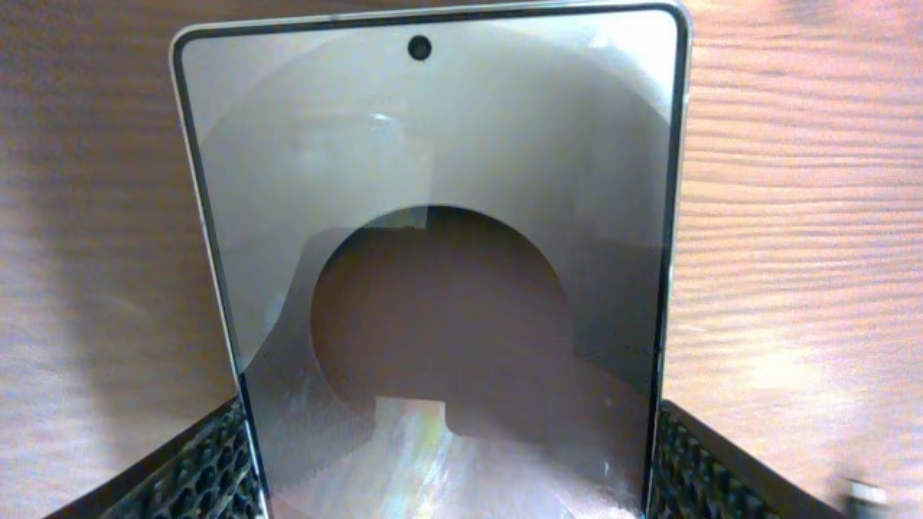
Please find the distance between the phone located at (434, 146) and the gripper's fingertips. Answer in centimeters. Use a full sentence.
The distance from the fingertips to the phone located at (434, 146) is 5.6 cm.
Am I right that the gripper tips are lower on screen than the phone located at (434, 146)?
Yes.
